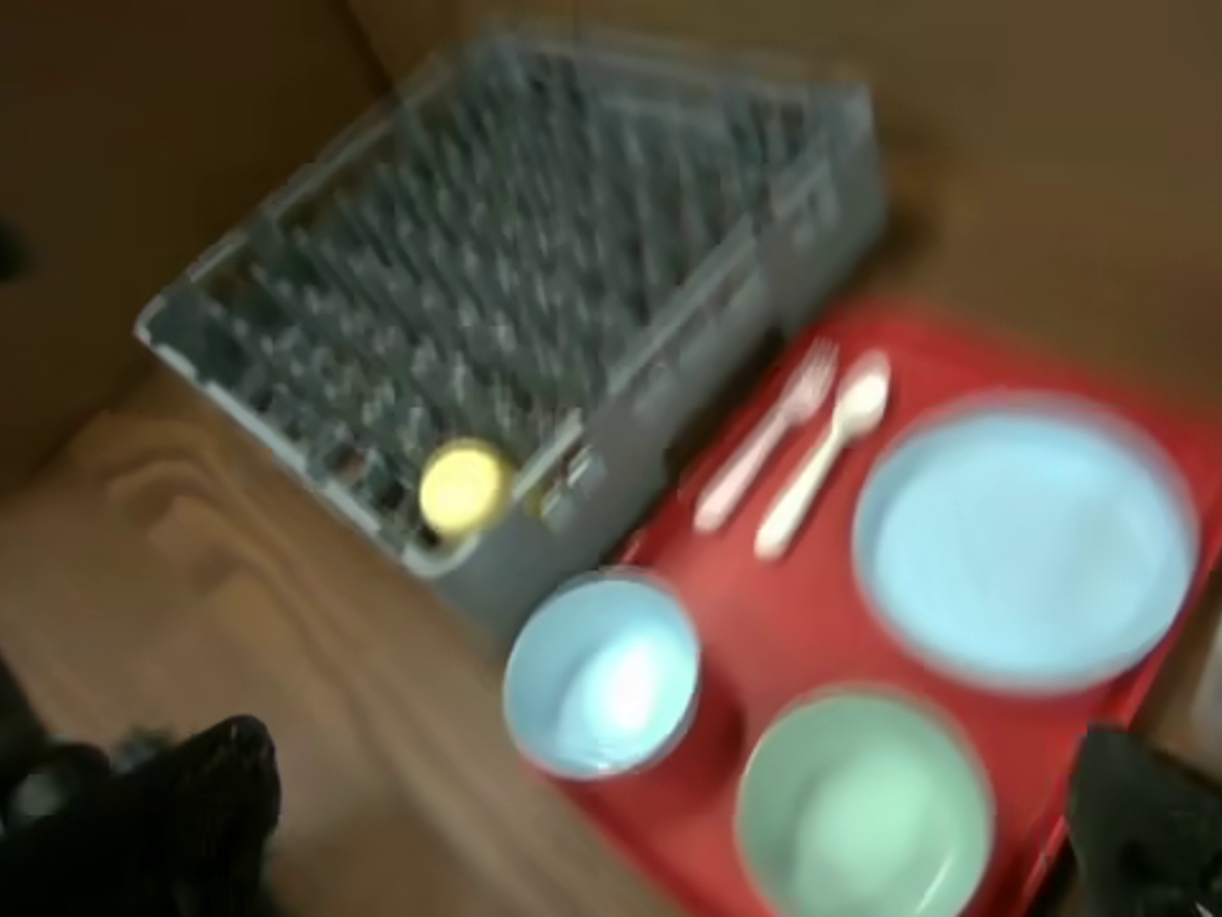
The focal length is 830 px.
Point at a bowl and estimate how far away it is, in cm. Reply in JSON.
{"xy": [864, 798], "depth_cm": 43.9}
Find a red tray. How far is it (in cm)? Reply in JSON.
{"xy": [795, 638], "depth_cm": 50.6}
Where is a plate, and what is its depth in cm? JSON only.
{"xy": [1027, 533], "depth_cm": 50.0}
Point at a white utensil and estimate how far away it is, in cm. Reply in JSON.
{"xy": [864, 393], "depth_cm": 58.4}
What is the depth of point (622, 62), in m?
0.772
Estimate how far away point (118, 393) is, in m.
0.865
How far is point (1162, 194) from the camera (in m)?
0.595
